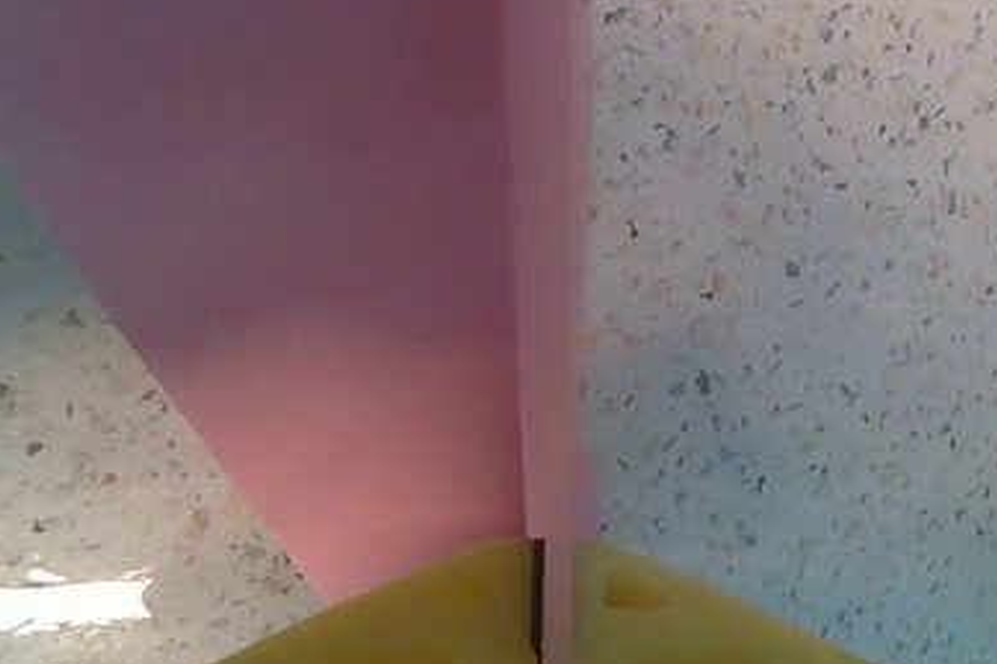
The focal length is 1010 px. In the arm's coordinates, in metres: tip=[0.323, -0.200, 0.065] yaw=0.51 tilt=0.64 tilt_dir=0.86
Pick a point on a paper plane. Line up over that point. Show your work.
Paper plane: at (290, 96)
Where the gripper would land: (337, 403)
Gap right in the image ≈ -0.003 m
Gap up in the image ≈ 0.041 m
Image right, in the arm's axes = (cos(yaw), sin(yaw)) = (cos(0.51), sin(0.51)) = (0.873, 0.488)
Image up, in the arm's axes = (-sin(yaw), cos(yaw)) = (-0.488, 0.873)
Move = gap right × image right + gap up × image up = -0.003 × (0.873, 0.488) + 0.041 × (-0.488, 0.873) = (-0.023, 0.034) m
Goal = tip + move = (0.323, -0.200) + (-0.023, 0.034) = (0.300, -0.166) m
Distance to move = √((-0.023)² + 0.034²) = 0.041 m
Lined up already (within 0.02 m)? 0.041 ≥ 0.02, so no
